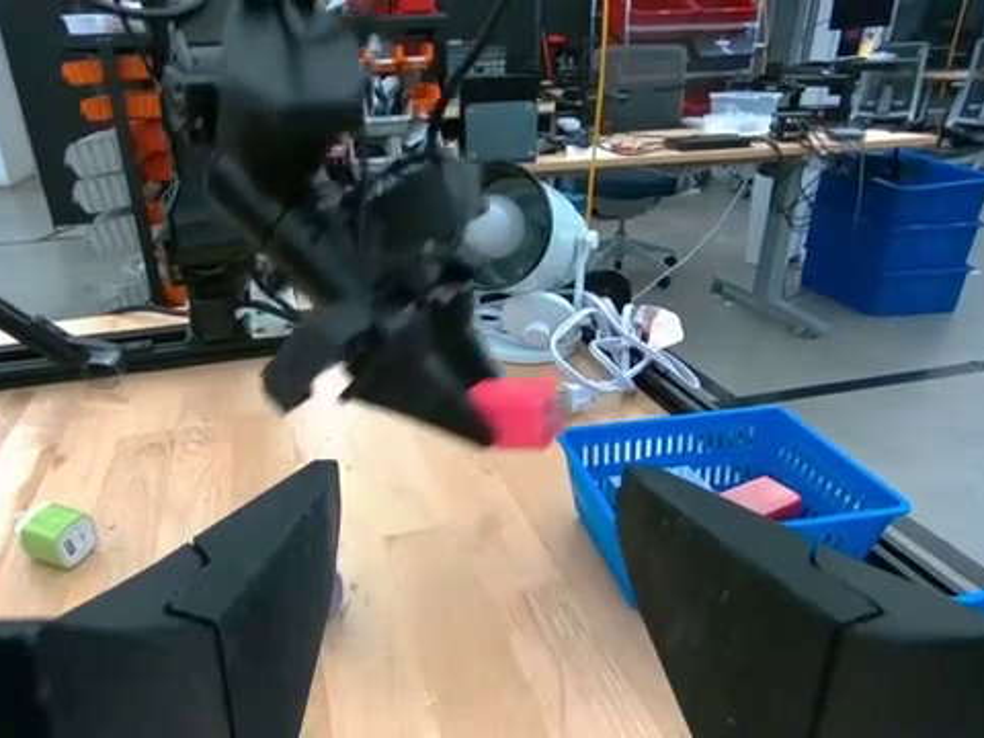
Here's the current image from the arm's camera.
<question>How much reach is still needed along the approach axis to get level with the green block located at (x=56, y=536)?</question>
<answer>23.7 cm</answer>
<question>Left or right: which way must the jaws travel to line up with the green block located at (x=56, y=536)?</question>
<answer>left</answer>
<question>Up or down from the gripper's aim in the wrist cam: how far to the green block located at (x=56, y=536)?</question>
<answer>17.7 cm down</answer>
